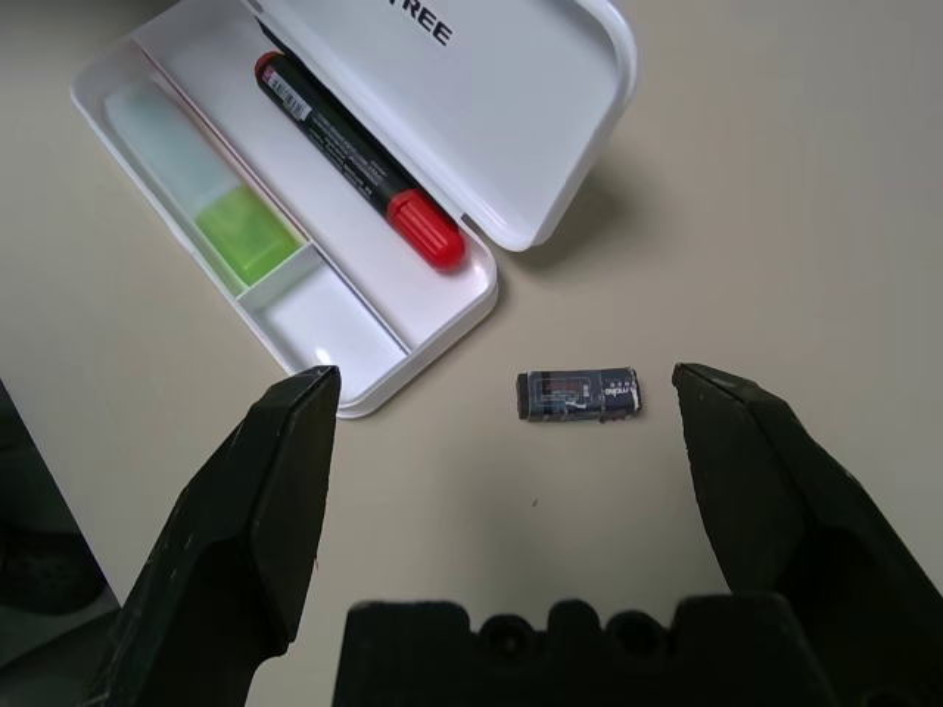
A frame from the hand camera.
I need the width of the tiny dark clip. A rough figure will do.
0.02 m.
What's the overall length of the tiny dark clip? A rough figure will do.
0.04 m.
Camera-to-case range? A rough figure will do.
0.20 m.
